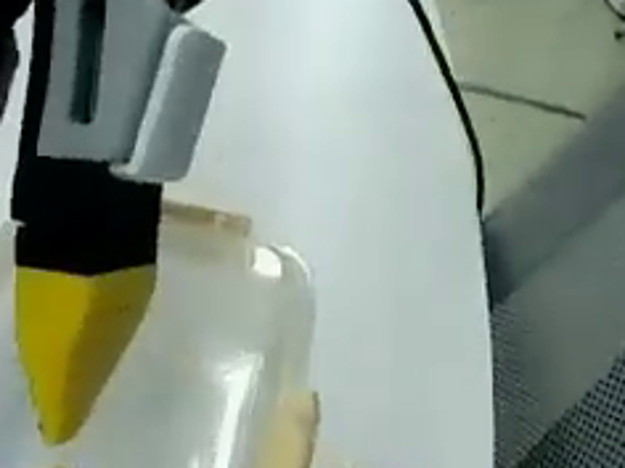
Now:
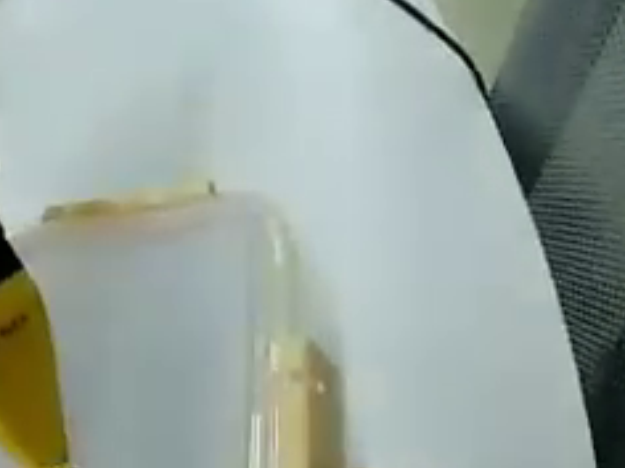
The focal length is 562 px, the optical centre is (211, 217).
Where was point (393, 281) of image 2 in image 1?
[363, 354]
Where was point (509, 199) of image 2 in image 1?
[479, 317]
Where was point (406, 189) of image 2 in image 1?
[395, 277]
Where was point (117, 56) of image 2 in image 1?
hidden
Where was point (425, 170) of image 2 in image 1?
[415, 267]
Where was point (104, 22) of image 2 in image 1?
hidden
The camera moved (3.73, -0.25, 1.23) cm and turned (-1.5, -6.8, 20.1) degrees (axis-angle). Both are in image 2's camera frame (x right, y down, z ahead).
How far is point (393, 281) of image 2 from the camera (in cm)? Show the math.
Same point in image 1: (363, 354)
Lens distortion: too large to triangulate
Depth by eye ~ 21.3 cm
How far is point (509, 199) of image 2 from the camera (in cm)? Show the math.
Same point in image 1: (479, 317)
Lens distortion: too large to triangulate
Depth by eye ~ 21.9 cm
